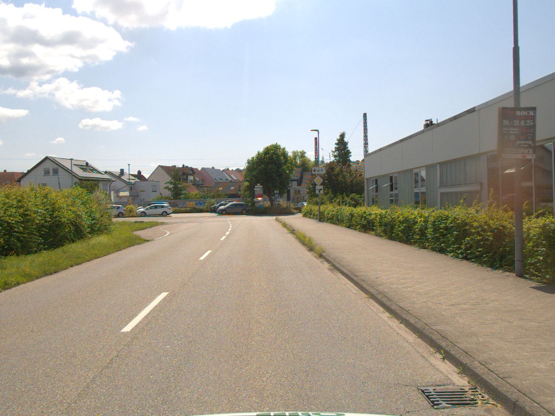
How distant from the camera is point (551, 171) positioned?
61.4 feet

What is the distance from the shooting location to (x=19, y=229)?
17.6m

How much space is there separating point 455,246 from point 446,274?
3237 mm

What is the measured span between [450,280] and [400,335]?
11.5 feet

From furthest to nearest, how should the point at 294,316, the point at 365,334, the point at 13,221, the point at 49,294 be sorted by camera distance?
1. the point at 13,221
2. the point at 49,294
3. the point at 294,316
4. the point at 365,334

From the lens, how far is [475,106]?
19.1m

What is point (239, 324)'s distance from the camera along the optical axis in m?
7.13

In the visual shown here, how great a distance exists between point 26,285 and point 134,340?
6.71 meters

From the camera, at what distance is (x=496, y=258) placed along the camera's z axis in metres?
11.4

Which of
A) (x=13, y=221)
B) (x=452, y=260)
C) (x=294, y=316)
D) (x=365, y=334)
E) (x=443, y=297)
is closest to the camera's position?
(x=365, y=334)

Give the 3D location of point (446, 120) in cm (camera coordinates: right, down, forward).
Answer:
(662, -326, 2192)

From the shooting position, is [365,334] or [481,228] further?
[481,228]

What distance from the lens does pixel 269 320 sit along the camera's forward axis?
7.56 meters

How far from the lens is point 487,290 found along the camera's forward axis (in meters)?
8.72

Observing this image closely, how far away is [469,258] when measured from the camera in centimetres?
1310

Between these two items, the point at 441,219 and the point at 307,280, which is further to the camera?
the point at 441,219

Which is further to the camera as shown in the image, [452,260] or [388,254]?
[388,254]

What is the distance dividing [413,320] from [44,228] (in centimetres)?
1702

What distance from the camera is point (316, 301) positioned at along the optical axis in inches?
353

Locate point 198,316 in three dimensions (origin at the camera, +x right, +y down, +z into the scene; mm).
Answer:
(-1087, 1429, 7754)

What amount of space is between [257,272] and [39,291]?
15.2 feet

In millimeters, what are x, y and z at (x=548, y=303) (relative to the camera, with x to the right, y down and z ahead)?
(3582, 1210, 7461)

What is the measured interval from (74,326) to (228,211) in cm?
6552
